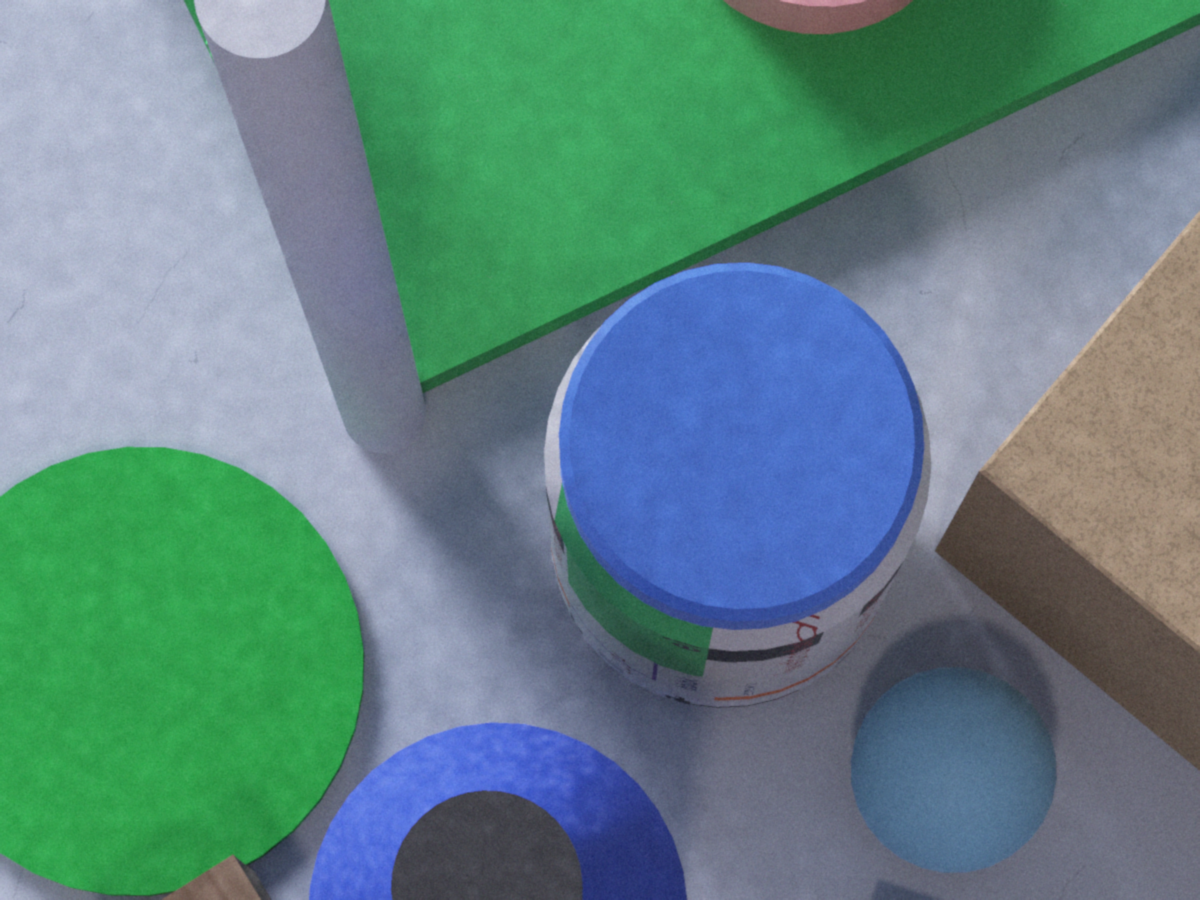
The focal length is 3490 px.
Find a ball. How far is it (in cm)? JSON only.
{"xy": [953, 769], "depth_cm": 70.7}
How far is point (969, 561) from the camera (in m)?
0.741
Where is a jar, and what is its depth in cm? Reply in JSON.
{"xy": [733, 483], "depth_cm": 64.7}
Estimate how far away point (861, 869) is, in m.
0.746
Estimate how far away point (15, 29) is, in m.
0.783
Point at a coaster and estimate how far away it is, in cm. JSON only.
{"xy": [165, 669], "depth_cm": 75.0}
